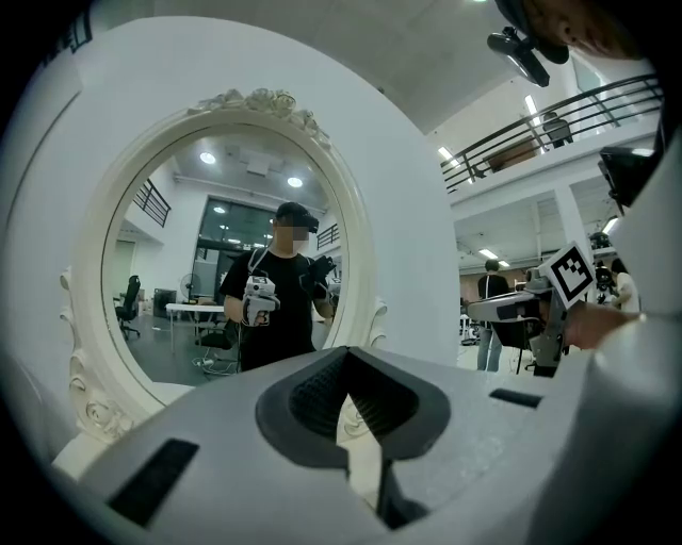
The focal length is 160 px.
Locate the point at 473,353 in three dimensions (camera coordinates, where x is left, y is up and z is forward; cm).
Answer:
(-312.8, -201.8, 297.6)

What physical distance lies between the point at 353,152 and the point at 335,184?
16.0 cm

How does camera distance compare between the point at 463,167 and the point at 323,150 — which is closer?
the point at 323,150

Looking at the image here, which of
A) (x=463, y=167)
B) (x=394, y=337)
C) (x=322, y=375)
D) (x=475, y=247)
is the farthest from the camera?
(x=475, y=247)

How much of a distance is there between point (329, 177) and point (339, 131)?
0.19 meters

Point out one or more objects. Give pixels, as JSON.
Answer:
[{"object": "mirror", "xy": [212, 278]}]

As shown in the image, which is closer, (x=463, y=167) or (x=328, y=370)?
(x=328, y=370)

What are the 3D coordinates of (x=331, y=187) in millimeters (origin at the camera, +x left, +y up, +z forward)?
(24, 175, 317)

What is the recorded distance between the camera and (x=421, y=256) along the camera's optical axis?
0.49m

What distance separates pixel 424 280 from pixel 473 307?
0.30 m

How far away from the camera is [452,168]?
240.2 centimetres

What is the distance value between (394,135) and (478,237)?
4130 millimetres

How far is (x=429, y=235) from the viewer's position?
53.7cm

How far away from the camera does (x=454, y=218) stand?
2389 mm

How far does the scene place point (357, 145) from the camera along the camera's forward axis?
1.288 ft

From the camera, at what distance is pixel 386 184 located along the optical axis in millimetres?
438

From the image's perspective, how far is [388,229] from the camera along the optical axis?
41.9 centimetres

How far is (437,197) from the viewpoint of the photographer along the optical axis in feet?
2.06
